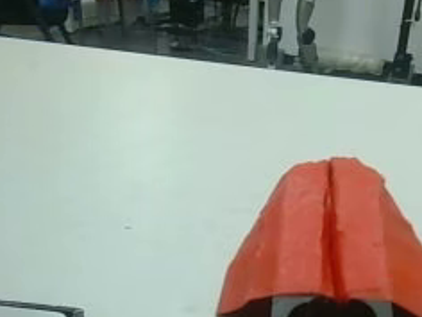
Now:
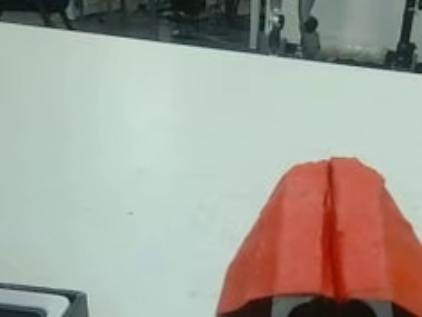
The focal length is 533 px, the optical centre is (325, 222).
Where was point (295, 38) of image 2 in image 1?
[293, 49]
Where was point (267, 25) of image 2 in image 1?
[265, 37]
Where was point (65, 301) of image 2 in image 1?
out of view
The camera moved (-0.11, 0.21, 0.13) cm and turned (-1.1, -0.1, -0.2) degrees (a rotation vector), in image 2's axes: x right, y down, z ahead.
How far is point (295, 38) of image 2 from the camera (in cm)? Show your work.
Match in image 1: (293, 49)
Lens distortion: small
Without the rotation = (293, 49) rotated by (1.1, 0.1, 0.2) degrees = (294, 38)
Shift in x = 294 - 295 = -1 px, too small to triangulate
Estimated depth: about 312.9 cm
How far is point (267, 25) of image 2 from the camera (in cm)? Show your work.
Match in image 1: (265, 37)
Lens distortion: small
Without the rotation = (265, 37) rotated by (1.1, 0.1, 0.2) degrees = (266, 25)
Shift in x = 266 - 267 = -1 px, too small to triangulate
Estimated depth: about 315.6 cm
